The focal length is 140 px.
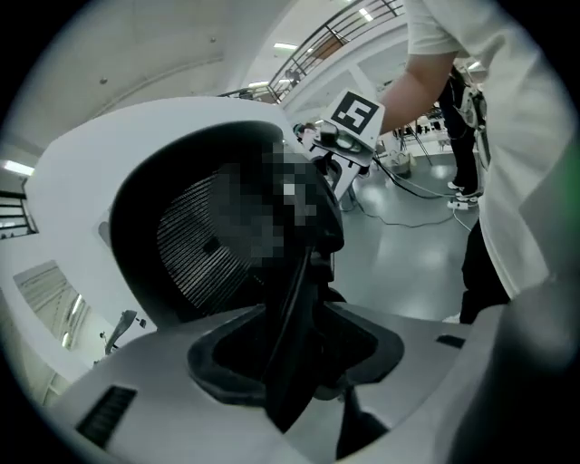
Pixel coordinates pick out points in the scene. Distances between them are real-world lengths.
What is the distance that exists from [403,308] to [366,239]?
0.843 metres

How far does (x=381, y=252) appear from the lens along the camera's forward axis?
1.207 metres

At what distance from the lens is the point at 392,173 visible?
1.963 m

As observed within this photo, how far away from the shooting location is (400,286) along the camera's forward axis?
2.852 ft

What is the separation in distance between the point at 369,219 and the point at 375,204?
362 mm

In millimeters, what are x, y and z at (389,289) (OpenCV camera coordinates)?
(781, 471, 911)

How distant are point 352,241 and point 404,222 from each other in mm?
651

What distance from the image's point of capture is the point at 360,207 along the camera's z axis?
196.4 cm

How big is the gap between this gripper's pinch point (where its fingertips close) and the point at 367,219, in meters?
1.868

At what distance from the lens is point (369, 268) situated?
1.166 m

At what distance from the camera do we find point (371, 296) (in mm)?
960

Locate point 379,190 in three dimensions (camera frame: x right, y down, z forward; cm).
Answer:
(147.1, -67.8, 202.3)

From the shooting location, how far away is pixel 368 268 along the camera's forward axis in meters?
1.171

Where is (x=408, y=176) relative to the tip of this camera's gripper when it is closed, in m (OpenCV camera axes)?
(1.983, -0.992, 1.717)

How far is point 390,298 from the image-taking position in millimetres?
855

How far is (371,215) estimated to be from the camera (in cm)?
170.3

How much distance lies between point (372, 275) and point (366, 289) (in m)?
0.153

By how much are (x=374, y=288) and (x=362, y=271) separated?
8.52 inches

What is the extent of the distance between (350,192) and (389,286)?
1.558m

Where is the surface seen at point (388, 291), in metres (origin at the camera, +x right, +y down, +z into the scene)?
(0.769, 0.483, 0.905)
